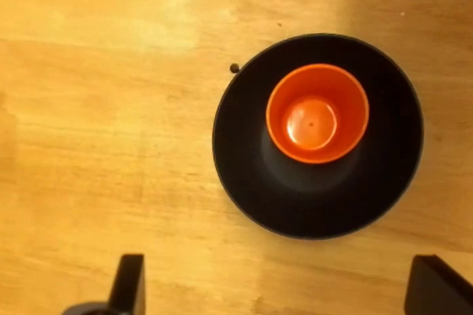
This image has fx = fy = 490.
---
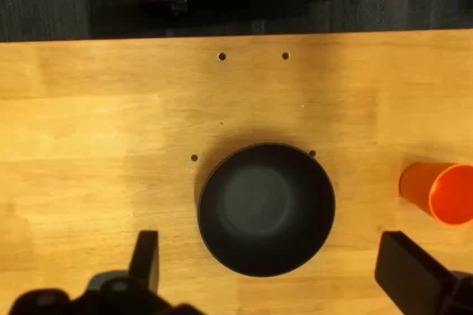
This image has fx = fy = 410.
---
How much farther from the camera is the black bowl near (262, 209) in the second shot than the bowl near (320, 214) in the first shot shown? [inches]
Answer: 4.1 in
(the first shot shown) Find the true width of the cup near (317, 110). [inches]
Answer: about 3.5 in
